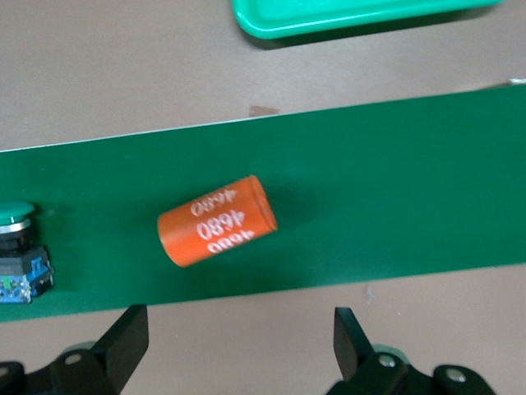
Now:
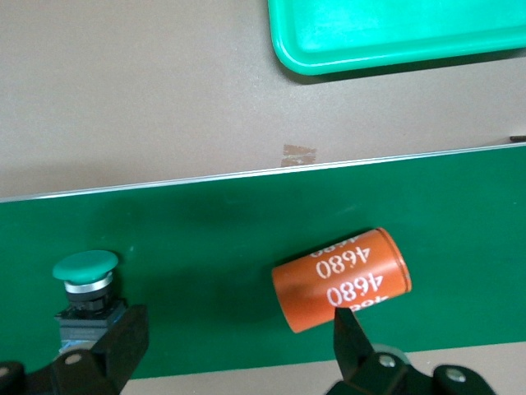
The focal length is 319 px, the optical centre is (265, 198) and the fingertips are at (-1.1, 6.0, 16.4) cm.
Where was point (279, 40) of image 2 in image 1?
[238, 9]
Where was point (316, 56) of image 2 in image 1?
[275, 22]
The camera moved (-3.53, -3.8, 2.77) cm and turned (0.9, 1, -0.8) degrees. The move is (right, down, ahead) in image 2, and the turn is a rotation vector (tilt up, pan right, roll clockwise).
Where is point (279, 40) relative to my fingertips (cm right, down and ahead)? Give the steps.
Match in image 1: (238, 9)
Lens distortion: small
With the camera's turn undone = (238, 9) rotated by (-0.9, -1, 0.8) degrees = (235, 15)
Parallax in x = 235 − 279 = -44 px
Pixels from centre = 235 − 265 = -30 px
Depth = (focal length × move right − pixels from centre × move ahead) ÷ parallax = (319 × (-3.53) − (-30) × 2.77) ÷ (-44) = (-1126.07 − (-83.1)) ÷ (-44) = -1042.97 ÷ (-44) = 23.7 cm
Right of the camera = (x − centre x) × depth ÷ focal length = (279 − 265) × 23.7 ÷ 319 = 1.0 cm
Down from the camera = (y − centre y) × depth ÷ focal length = (40 − 198) × 23.7 ÷ 319 = -11.7 cm
From the fingertips = (right, down, depth) − fingertips = (1.0, -11.7, 23.7) − (-1.1, 6.0, 16.4) = (2.1, -17.7, 7.3) cm
Between the fingers? no
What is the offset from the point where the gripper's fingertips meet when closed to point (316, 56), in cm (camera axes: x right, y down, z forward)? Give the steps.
Match in image 1: (275, 22)
Lens distortion: small
With the camera's turn undone = (275, 22) rotated by (-0.9, -1, 0.8) degrees = (272, 29)
Parallax in x = 272 − 316 = -44 px
Pixels from centre = 272 − 265 = 7 px
Depth = (focal length × move right − pixels from centre × move ahead) ÷ parallax = (319 × (-3.53) − 7 × 2.77) ÷ (-44) = (-1126.07 − 19.39) ÷ (-44) = -1145.46 ÷ (-44) = 26.0 cm
Right of the camera ≈ 4.3 cm
Down from the camera ≈ -11.7 cm
From the fingertips = (right, down, depth) − fingertips = (4.3, -11.7, 26.0) − (-1.1, 6.0, 16.4) = (5.4, -17.7, 9.6) cm
Between the fingers? no
